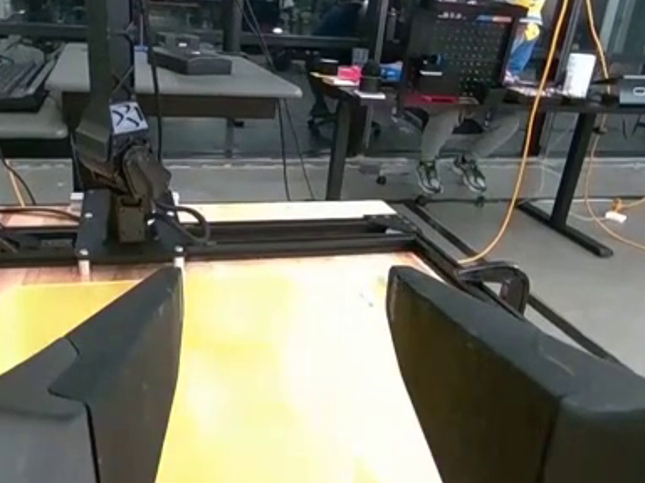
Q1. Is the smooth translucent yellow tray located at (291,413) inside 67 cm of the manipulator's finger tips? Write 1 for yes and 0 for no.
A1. 1

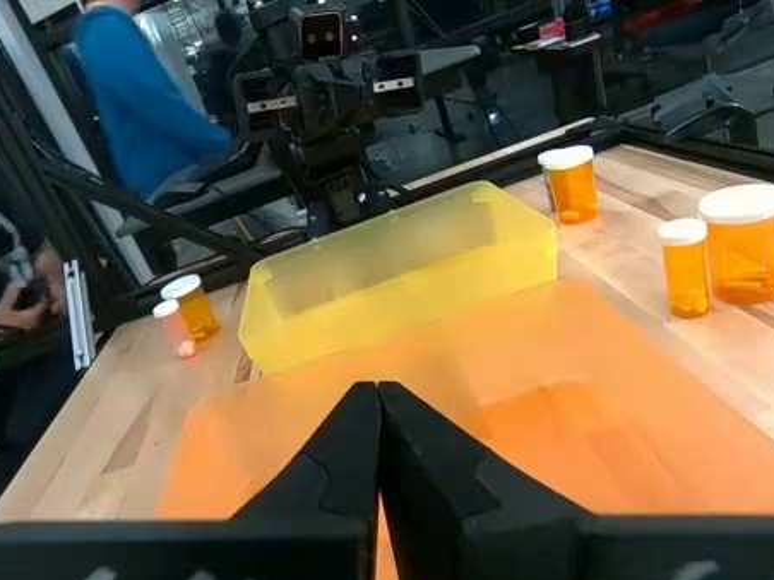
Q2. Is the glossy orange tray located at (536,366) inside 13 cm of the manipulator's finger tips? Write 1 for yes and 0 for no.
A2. 0

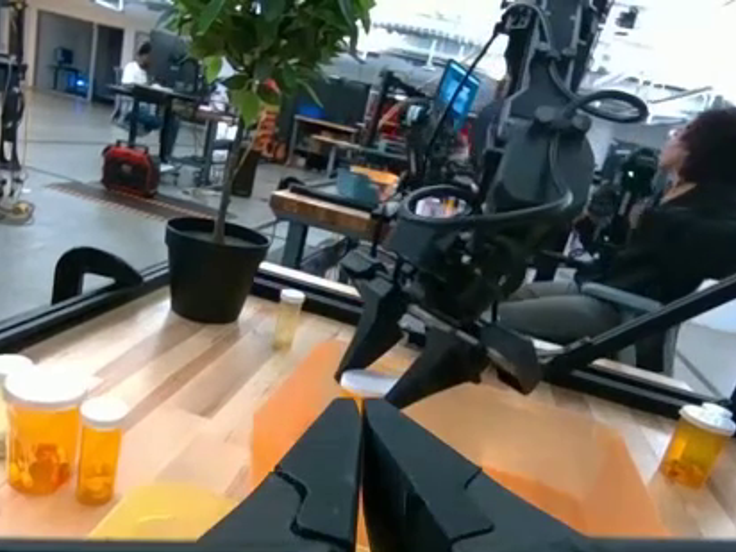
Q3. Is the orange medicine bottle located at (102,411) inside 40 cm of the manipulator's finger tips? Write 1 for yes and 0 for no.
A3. 1

